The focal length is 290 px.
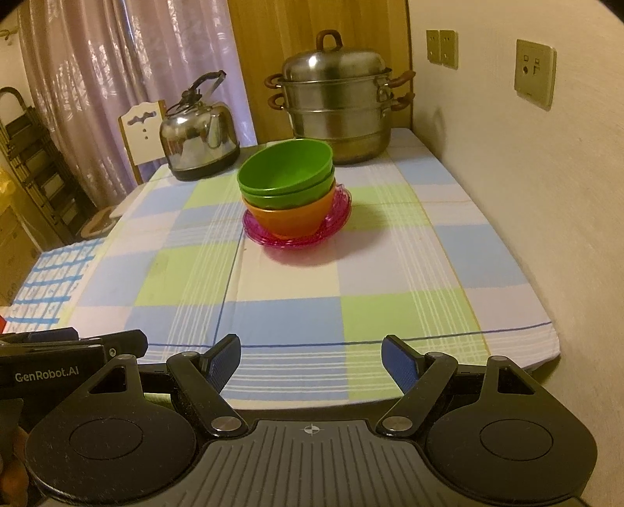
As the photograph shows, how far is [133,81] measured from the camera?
1.28 metres

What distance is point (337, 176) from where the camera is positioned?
0.64 meters

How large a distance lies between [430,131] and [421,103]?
0.10 meters

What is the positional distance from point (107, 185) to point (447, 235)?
7.796 feet

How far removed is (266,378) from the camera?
1.059ft

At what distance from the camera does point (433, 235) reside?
0.46 m

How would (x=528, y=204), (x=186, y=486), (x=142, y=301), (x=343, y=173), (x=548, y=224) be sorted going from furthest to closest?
(x=343, y=173), (x=142, y=301), (x=528, y=204), (x=548, y=224), (x=186, y=486)

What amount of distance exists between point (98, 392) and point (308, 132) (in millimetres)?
689

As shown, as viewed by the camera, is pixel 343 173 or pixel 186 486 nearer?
pixel 186 486

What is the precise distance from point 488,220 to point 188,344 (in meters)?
0.56

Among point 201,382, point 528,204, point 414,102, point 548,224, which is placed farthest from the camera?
point 414,102

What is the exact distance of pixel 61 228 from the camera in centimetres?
161.3

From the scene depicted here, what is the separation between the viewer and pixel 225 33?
1.19m

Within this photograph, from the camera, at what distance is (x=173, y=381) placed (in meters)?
0.08

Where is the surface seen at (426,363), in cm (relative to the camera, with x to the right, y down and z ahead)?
(4.0, 3.3, 9.2)

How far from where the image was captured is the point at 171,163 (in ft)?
2.42

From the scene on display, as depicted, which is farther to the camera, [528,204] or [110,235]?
[110,235]

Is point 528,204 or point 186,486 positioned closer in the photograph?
point 186,486

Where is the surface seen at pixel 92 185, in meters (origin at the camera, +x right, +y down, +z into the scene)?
(-1.790, -0.688, 1.819)

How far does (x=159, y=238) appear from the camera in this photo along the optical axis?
0.57 meters

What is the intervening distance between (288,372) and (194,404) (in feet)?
0.90

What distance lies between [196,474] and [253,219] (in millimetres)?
465

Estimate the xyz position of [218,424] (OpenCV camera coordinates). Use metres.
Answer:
(-0.021, 0.035, 0.056)
